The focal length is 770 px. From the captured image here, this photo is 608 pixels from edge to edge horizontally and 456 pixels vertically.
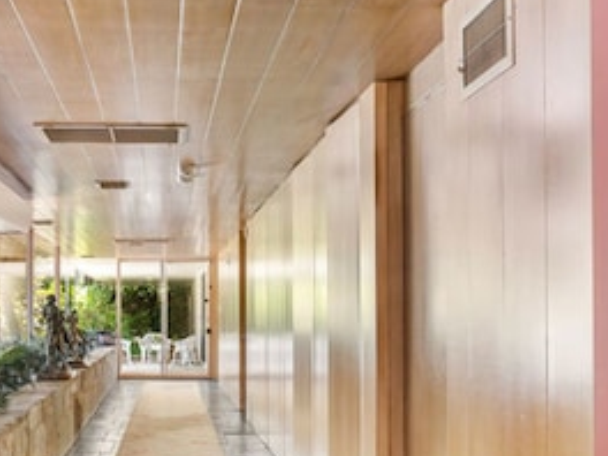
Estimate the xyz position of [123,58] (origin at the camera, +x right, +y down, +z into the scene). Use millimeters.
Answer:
(-726, -669, 3077)

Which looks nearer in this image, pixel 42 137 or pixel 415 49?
pixel 415 49

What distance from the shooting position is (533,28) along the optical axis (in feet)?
7.27

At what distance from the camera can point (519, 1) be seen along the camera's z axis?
2287mm

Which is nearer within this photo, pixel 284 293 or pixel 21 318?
pixel 284 293

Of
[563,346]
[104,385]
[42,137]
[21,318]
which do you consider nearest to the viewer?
[563,346]

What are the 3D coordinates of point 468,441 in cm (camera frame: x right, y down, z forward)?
(52, 70, 256)

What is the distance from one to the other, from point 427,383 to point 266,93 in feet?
4.95

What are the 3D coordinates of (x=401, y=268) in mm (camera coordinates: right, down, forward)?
(436, 197, 3706)

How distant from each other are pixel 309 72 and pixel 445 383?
141 cm

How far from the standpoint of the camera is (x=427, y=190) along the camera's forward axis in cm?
344

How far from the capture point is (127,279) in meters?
14.7

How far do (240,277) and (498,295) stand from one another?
7.27 m

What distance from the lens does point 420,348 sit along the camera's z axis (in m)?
3.52

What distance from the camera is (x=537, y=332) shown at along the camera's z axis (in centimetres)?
213

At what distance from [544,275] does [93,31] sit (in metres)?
1.73

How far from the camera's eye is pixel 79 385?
716cm

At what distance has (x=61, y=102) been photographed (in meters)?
3.62

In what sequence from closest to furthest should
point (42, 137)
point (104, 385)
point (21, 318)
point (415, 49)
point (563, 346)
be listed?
point (563, 346) → point (415, 49) → point (42, 137) → point (21, 318) → point (104, 385)

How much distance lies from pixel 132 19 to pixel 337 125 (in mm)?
1848

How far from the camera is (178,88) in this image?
139 inches

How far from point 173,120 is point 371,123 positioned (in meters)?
1.05

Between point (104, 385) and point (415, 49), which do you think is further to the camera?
point (104, 385)
